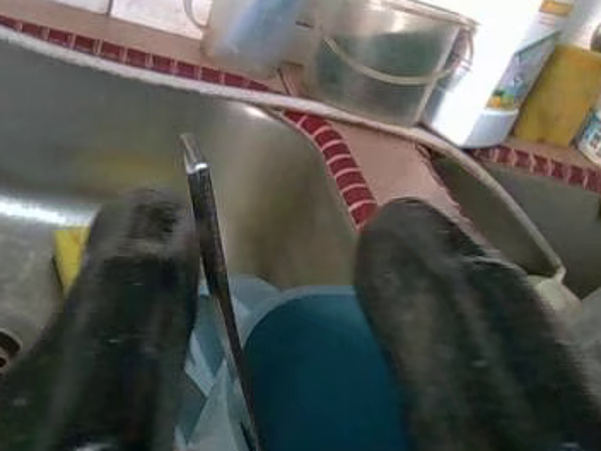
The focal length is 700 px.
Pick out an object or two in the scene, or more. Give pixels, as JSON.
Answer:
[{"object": "thin metal utensil", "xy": [217, 296]}]

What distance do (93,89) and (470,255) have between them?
45.9 cm

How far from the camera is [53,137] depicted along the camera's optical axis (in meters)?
0.514

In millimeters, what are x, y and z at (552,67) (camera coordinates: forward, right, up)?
(639, 227, 145)

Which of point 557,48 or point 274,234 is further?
point 557,48

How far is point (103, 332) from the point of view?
67 millimetres

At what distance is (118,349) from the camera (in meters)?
0.066

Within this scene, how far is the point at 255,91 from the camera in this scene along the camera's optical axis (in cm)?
51.6

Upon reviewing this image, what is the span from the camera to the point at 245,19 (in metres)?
0.517

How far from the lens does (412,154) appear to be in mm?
534

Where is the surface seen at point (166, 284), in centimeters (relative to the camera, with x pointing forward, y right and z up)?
(7.7, -1.5, -0.7)

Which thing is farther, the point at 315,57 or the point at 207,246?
the point at 315,57

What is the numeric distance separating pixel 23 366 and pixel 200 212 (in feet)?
0.143

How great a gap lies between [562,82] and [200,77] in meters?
0.343

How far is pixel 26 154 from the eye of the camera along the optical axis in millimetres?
518

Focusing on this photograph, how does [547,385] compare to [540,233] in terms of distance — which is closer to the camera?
[547,385]

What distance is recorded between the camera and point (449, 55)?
0.545 meters

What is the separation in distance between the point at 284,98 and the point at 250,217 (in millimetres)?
99
